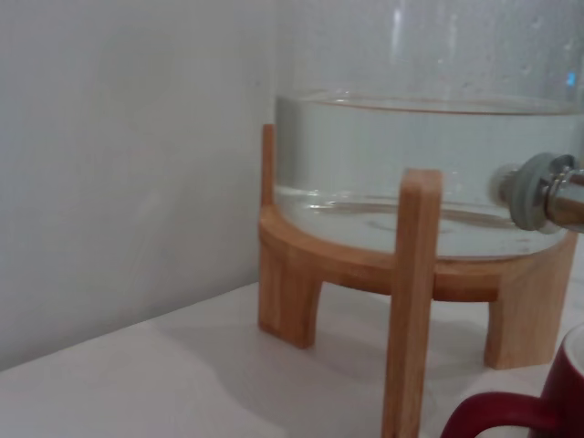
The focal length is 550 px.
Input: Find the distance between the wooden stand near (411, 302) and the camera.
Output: ~20.5 cm
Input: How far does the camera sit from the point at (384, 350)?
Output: ~36.0 cm
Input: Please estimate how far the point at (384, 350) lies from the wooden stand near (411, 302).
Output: ~16.6 cm
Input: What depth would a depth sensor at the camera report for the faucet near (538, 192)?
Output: ~22.6 cm
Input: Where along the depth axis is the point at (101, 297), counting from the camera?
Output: ~36.9 cm
